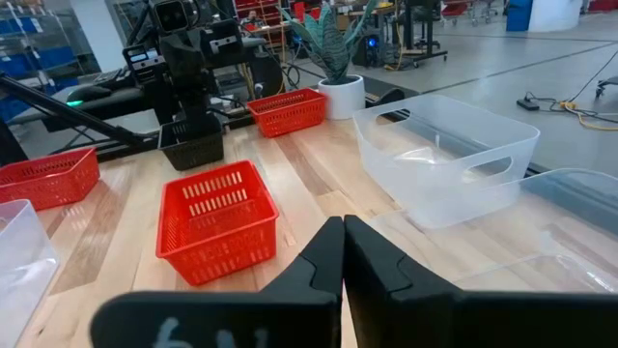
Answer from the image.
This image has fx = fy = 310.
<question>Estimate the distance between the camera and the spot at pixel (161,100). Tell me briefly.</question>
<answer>Close to 108 cm.</answer>
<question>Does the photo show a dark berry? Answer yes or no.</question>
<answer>no</answer>
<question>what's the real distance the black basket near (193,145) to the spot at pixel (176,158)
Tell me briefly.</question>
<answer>approx 4 cm</answer>
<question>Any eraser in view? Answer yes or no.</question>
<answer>no</answer>
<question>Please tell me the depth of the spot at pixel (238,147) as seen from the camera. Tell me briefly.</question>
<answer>Around 63 cm.</answer>
